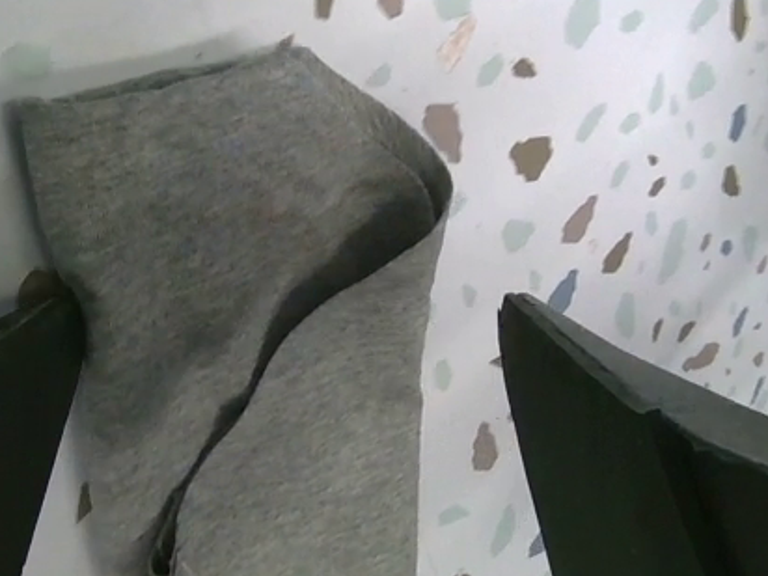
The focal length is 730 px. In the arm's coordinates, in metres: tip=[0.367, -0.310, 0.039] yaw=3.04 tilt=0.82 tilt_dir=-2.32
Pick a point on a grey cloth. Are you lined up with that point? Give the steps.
Grey cloth: pixel (239, 213)
Going straight down, the gripper lands at: (241, 277)
Error right in the image ≈ 0.000 m
Error up in the image ≈ 0.016 m
Image right, in the arm's axes = (cos(yaw), sin(yaw)) = (cos(3.04), sin(3.04)) = (-0.995, 0.101)
Image up, in the arm's axes = (-sin(yaw), cos(yaw)) = (-0.101, -0.995)
Move = error right × image right + error up × image up = 0.000 × (-0.995, 0.101) + 0.016 × (-0.101, -0.995) = (-0.002, -0.016) m
Target = tip + move = (0.367, -0.310) + (-0.002, -0.016) = (0.365, -0.326) m
Distance to move = √((-0.002)² + (-0.016)²) = 0.016 m
Lined up (within 0.02 m)? 0.016 < 0.02, so yes
